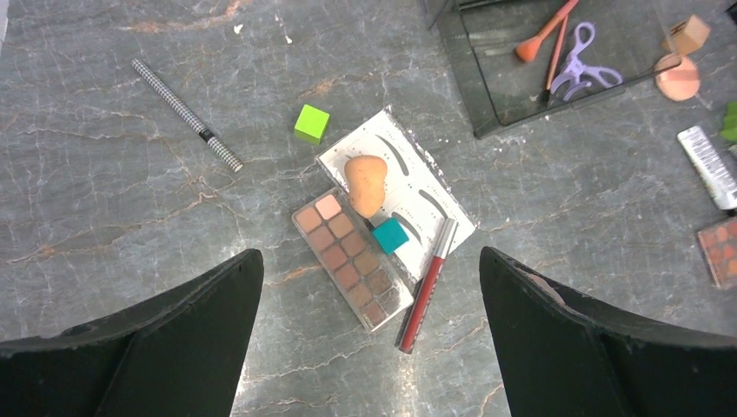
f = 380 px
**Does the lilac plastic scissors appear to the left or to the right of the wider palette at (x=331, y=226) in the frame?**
Right.

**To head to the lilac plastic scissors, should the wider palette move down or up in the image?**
Up.

